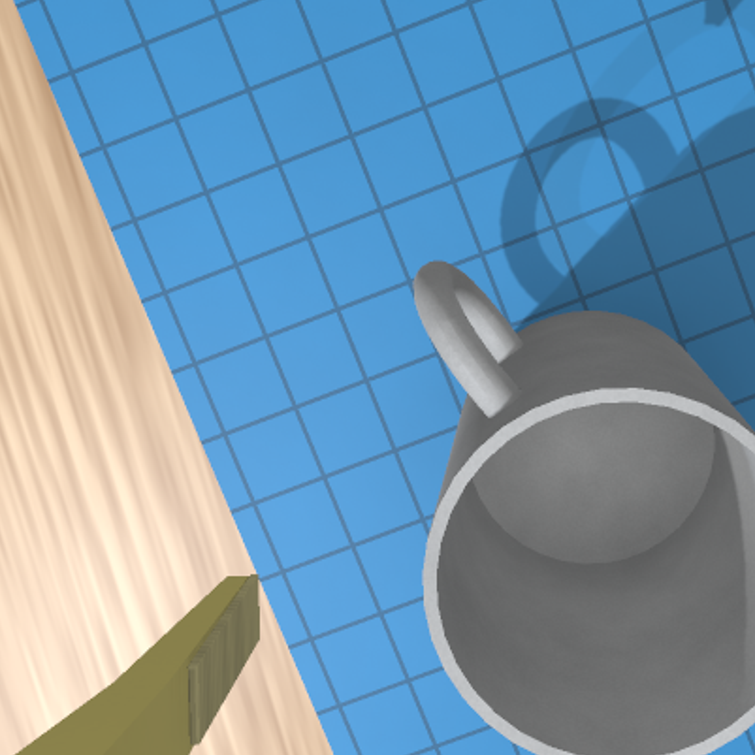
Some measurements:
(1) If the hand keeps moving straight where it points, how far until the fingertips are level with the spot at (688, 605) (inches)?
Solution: About 5.1 in.
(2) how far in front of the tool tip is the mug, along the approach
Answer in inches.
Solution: About 7.0 in.
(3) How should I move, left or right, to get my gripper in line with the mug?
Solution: Right.
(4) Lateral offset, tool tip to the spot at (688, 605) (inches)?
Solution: Right by 1.6 in.
